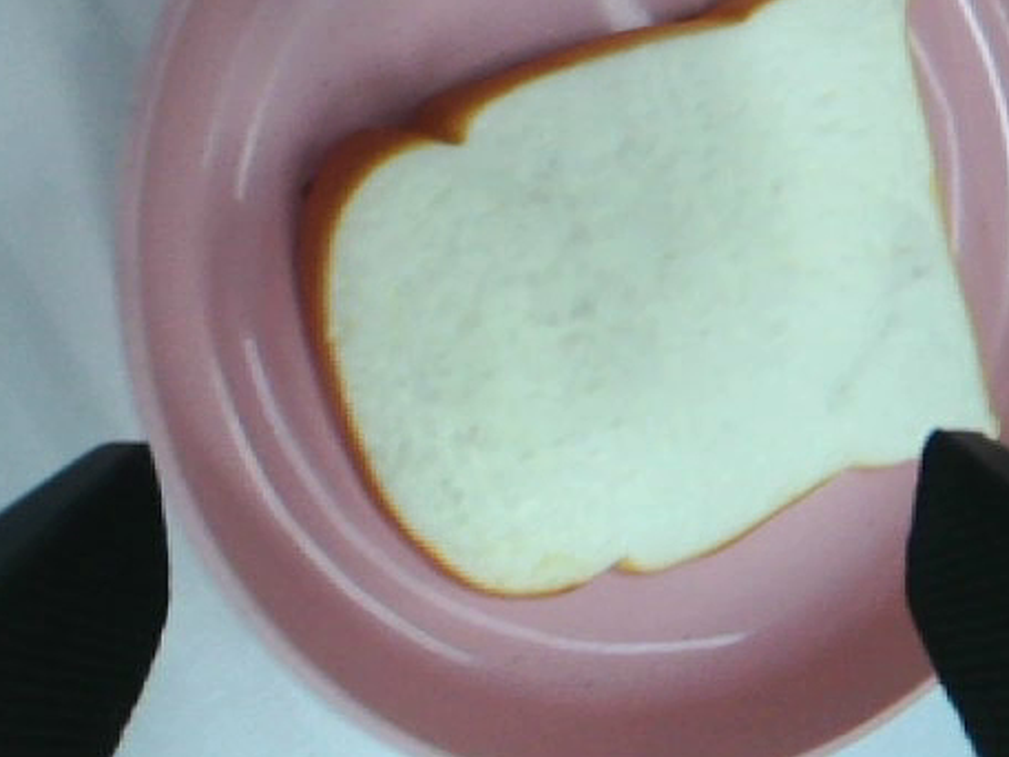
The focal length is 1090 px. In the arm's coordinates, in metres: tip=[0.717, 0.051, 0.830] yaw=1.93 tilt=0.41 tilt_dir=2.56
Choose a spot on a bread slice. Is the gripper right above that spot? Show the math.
Bread slice: at (636, 295)
Where the gripper would land: (390, 358)
Offset right in the image ~ 0.046 m
Offset up in the image ~ 0.009 m
Image right, in the arm's axes = (cos(yaw), sin(yaw)) = (cos(1.93), sin(1.93)) = (-0.352, 0.936)
Image up, in the arm's axes = (-sin(yaw), cos(yaw)) = (-0.936, -0.352)
Move = offset right * image right + offset up * image up = 0.046 * (-0.352, 0.936) + 0.009 * (-0.936, -0.352) = (-0.025, 0.040) m
Target = tip + move = (0.717, 0.051) + (-0.025, 0.040) = (0.692, 0.091) m
Distance to move = sqrt((-0.025)**2 + 0.040**2) = 0.047 m
Lined up (within 0.02 m)? 0.047 >= 0.02, so no
